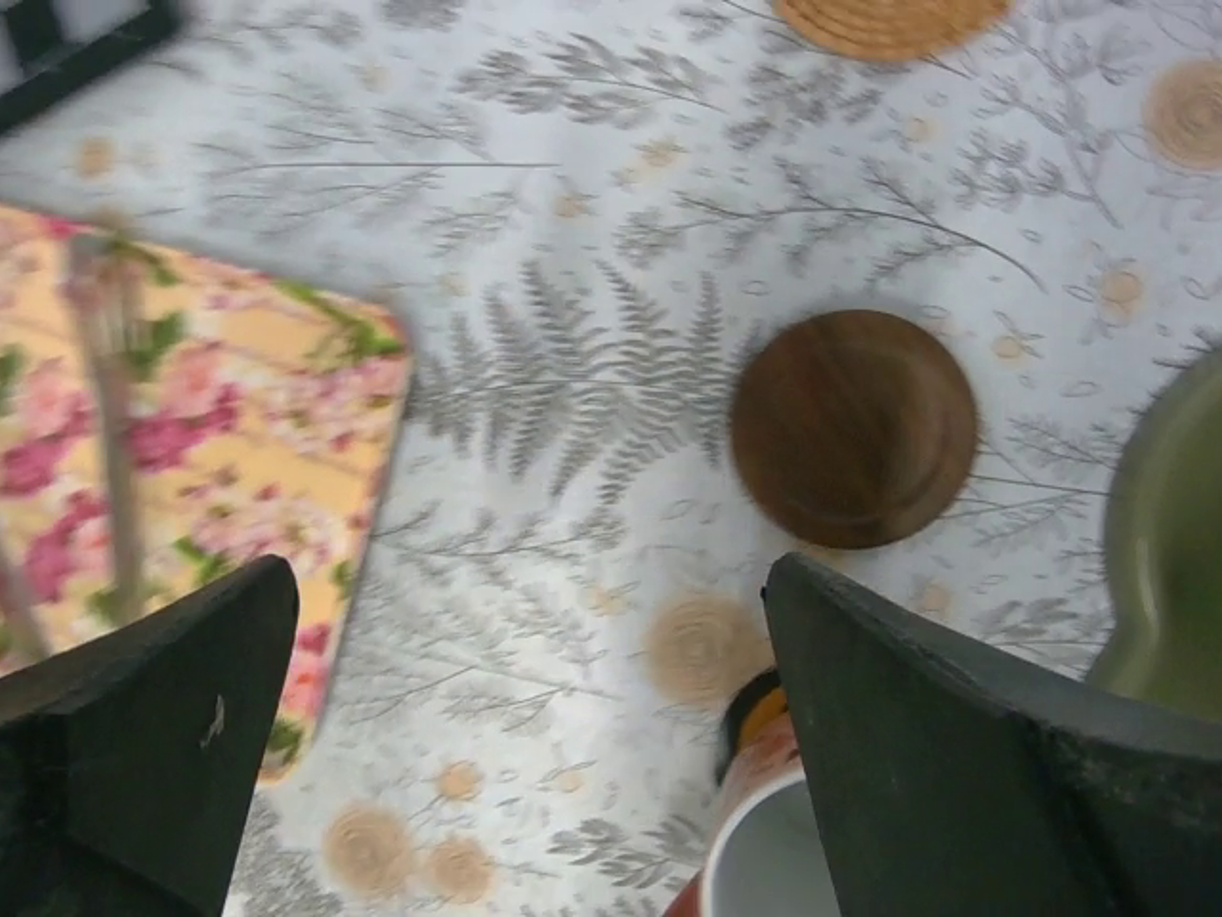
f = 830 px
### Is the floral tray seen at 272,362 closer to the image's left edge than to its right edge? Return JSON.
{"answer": "yes"}

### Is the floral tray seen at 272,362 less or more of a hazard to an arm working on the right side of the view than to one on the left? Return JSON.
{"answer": "less"}

